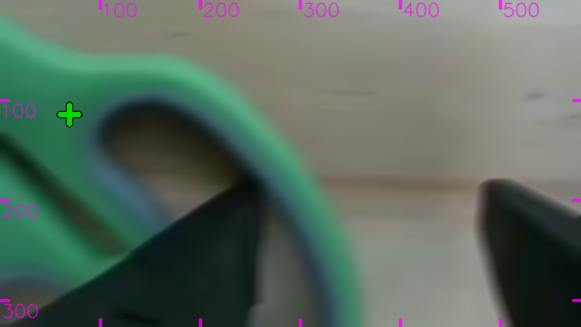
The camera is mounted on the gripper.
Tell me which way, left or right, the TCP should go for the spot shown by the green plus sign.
left
